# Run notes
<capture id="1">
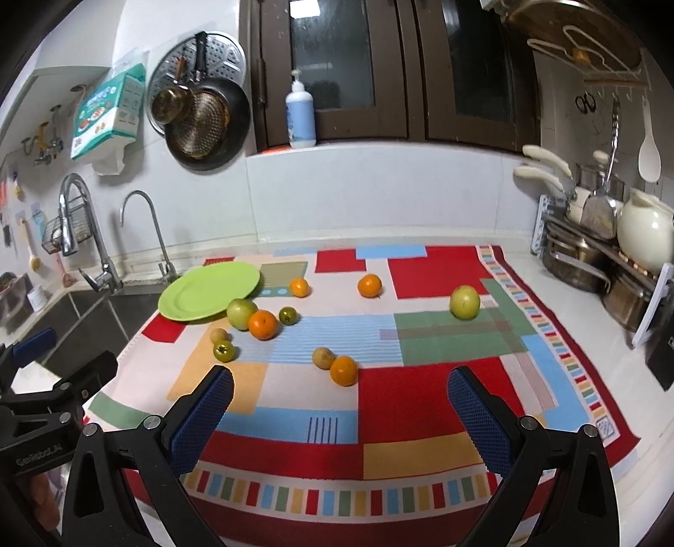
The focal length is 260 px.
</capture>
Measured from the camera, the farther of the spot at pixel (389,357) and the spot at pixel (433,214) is the spot at pixel (433,214).
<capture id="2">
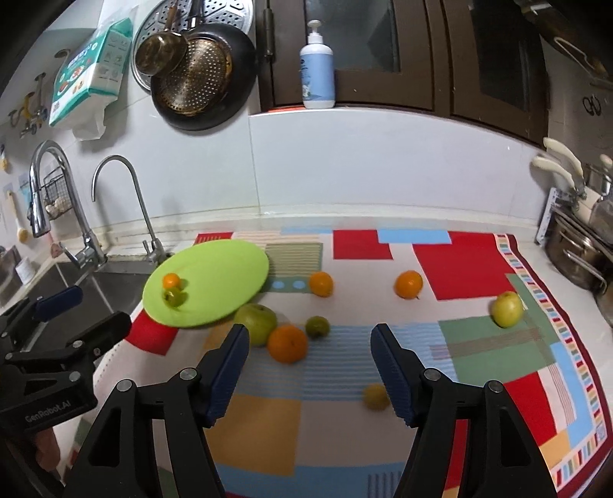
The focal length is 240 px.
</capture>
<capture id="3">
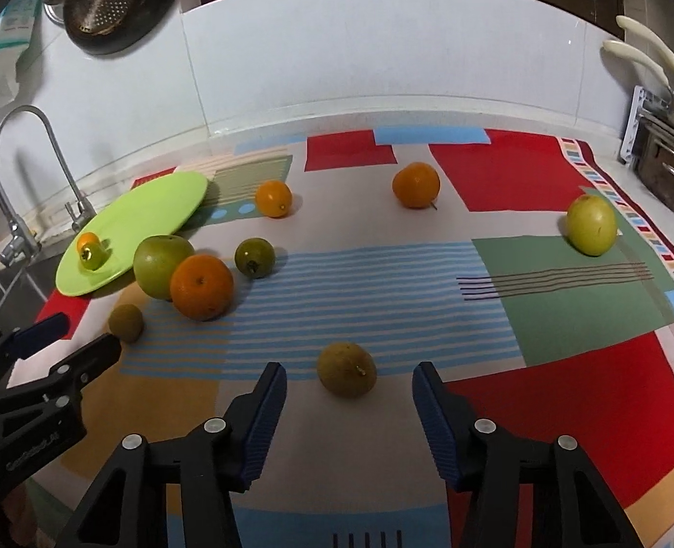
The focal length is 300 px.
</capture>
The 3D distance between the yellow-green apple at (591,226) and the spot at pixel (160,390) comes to 32.1 centimetres.
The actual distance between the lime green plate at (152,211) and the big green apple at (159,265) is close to 18.9 centimetres.
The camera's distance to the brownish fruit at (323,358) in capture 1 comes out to 29.6 centimetres.
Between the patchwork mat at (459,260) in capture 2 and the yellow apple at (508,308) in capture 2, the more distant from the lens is the patchwork mat.
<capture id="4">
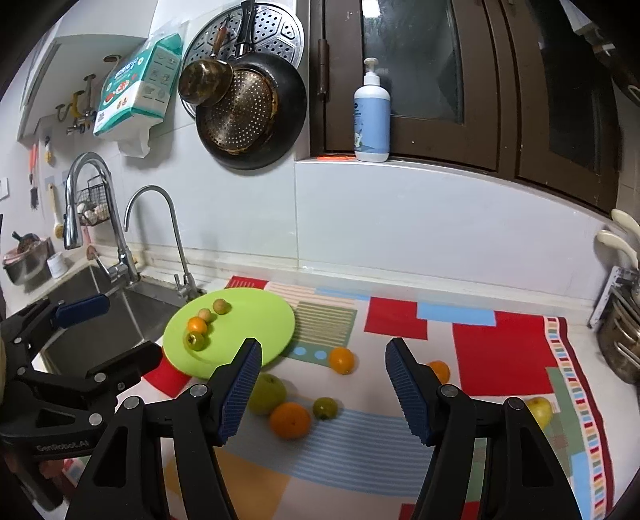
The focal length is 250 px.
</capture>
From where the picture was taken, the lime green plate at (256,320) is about 39.9 centimetres away.
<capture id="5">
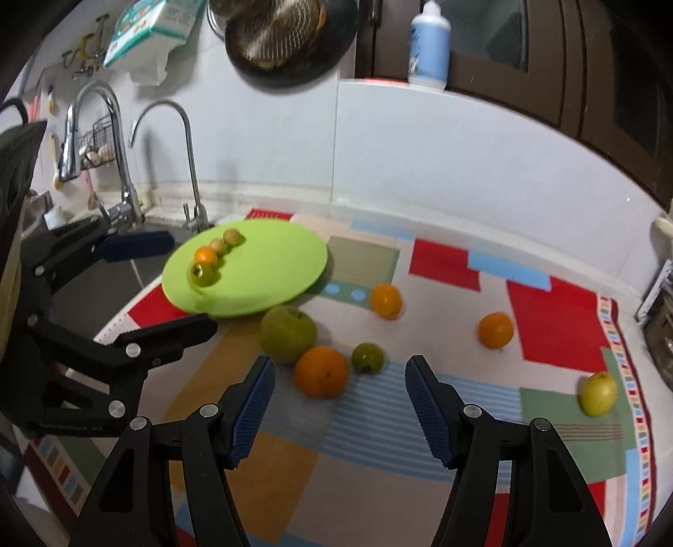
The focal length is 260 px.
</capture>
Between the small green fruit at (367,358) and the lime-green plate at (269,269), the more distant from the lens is the lime-green plate.
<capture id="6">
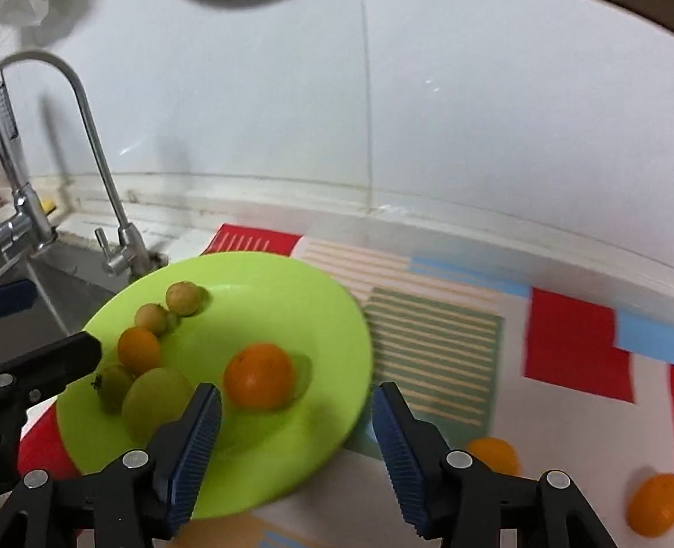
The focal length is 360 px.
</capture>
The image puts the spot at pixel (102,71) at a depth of 30.8 centimetres.
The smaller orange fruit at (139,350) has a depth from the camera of 20.4 centimetres.
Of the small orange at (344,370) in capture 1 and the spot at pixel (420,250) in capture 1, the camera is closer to the small orange at (344,370) in capture 1.
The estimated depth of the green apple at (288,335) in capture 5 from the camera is 19.6 centimetres.
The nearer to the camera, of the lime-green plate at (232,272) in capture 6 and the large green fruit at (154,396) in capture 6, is the large green fruit.
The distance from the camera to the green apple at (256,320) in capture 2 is 24.2 centimetres.
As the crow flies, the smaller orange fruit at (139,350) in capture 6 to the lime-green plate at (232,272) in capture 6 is 10.8 centimetres.
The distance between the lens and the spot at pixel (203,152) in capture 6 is 33.9 centimetres.
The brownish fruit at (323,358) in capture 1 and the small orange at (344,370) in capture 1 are 3.4 centimetres apart.
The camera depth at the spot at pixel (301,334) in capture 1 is 36.4 centimetres.
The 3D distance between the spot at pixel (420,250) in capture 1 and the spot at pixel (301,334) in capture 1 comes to 34.1 centimetres.
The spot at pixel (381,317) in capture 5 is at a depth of 27.3 centimetres.
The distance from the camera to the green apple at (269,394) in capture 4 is 23.6 centimetres.
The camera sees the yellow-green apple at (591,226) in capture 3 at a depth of 16.4 centimetres.
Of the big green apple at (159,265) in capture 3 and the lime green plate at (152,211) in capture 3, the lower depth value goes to the big green apple.
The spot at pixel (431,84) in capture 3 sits 33.2 centimetres from the camera.
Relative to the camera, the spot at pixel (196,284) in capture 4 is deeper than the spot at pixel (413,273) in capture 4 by 9.1 centimetres.
